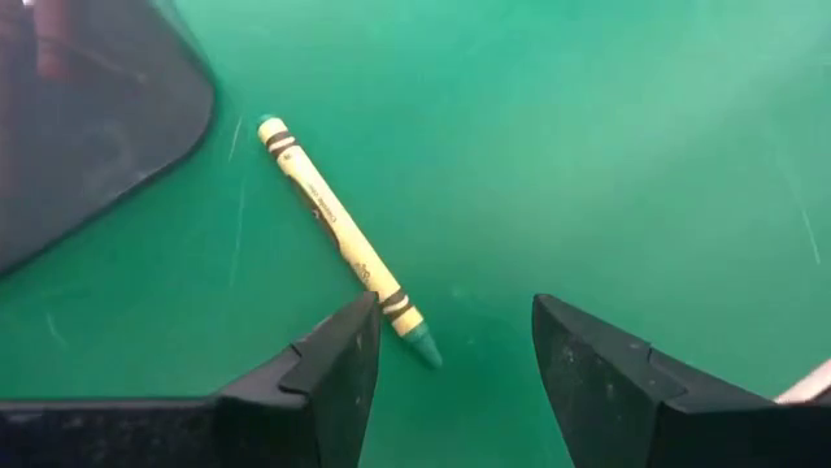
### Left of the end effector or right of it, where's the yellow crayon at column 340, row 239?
left

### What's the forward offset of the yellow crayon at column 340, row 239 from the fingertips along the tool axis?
2.3 cm

